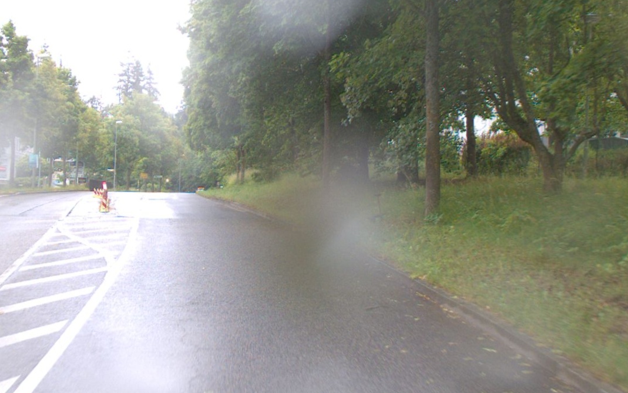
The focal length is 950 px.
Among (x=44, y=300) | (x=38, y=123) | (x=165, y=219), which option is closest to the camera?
(x=44, y=300)

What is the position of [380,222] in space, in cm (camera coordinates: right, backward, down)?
(128, -1866, 47)

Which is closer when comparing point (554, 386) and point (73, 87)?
point (554, 386)

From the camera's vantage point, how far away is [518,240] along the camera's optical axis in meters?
13.5

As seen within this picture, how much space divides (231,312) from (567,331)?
11.2 ft

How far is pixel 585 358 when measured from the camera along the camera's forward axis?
7.05 m

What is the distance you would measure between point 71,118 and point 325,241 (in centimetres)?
5741

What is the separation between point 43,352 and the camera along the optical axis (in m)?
7.12

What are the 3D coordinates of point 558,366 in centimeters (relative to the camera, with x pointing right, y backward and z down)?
(179, -719, 119)

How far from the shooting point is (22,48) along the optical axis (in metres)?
55.8

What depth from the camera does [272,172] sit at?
48581mm

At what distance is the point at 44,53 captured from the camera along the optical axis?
6157 cm

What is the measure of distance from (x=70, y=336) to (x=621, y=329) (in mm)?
4329

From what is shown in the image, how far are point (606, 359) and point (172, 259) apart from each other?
8.40 meters

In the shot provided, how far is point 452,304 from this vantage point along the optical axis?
10.2 metres

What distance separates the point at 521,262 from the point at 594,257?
85 cm

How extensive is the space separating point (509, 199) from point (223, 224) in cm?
746

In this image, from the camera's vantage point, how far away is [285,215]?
1005 inches

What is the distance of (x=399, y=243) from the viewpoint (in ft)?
48.8

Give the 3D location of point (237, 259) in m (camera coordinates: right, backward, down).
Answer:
(-1.16, -14.39, 0.91)

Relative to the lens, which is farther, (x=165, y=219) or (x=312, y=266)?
(x=165, y=219)

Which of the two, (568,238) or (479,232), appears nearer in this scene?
(568,238)

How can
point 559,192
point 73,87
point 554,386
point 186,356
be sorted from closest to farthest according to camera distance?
point 554,386 < point 186,356 < point 559,192 < point 73,87
